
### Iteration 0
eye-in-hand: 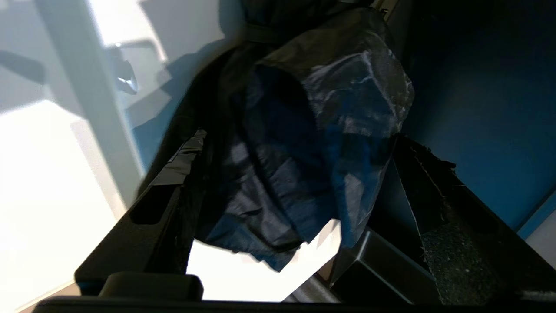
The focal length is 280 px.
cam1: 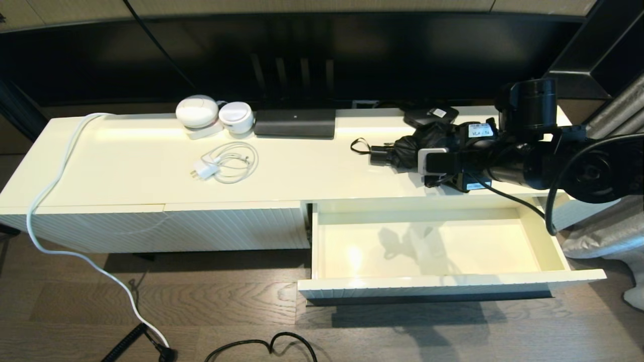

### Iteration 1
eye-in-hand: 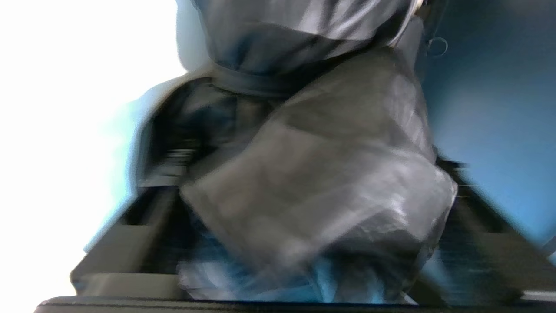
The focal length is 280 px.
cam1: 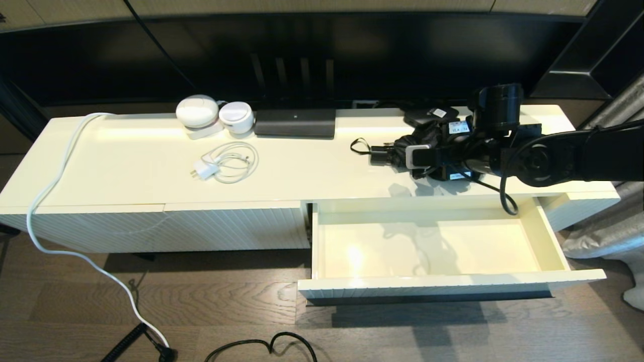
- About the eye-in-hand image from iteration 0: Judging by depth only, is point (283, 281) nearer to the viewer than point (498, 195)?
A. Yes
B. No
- B. No
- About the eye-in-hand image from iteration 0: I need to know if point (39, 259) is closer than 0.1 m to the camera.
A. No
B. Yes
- A. No
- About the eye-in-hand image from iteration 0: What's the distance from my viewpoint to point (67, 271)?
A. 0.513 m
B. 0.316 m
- B. 0.316 m
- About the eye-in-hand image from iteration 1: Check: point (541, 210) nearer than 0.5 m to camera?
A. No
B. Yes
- B. Yes
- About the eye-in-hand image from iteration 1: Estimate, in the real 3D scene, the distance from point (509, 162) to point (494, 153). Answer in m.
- 0.017 m
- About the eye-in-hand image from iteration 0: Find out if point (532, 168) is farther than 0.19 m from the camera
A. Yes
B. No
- A. Yes
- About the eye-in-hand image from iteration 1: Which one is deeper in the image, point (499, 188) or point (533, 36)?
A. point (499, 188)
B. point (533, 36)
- A. point (499, 188)
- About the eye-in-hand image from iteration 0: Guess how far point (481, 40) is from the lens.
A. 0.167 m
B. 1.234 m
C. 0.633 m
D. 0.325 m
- D. 0.325 m
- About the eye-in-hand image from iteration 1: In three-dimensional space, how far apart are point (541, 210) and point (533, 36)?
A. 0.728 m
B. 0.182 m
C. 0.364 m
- B. 0.182 m
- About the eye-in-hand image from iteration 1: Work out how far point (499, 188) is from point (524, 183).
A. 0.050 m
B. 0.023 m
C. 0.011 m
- B. 0.023 m
